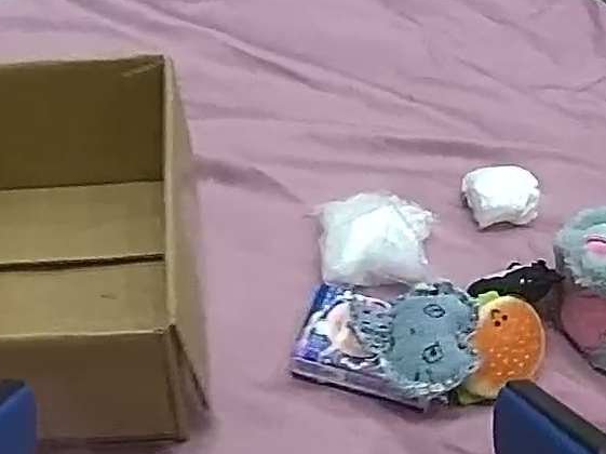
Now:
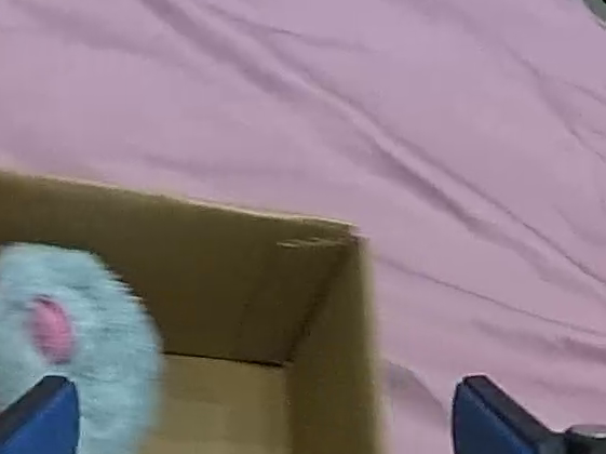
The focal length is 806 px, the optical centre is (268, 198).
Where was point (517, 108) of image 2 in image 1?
[356, 9]
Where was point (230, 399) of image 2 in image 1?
[130, 199]
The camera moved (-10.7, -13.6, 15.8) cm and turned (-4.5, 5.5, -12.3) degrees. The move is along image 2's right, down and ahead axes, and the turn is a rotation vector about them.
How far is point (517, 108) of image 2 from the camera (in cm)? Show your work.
Same point in image 1: (356, 9)
Lens distortion: too large to triangulate
Depth ≈ 48.0 cm
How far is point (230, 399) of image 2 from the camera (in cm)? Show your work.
Same point in image 1: (130, 199)
Lens distortion: small
Without the rotation = (130, 199) rotated by (4.5, -5.5, 12.3) degrees = (58, 97)
Disparity in y = 97 - 399 = -302 px
Pixels from centre = 97 - 198 = -101 px
Depth = (focal length · move down - pixels from centre · move ahead) / disparity = (806 · (-13.6) - (-101) · 15.8) / (-302) = (-10961.6 - (-1595.8)) / (-302) = -9365.8 / (-302) = 31.0 cm
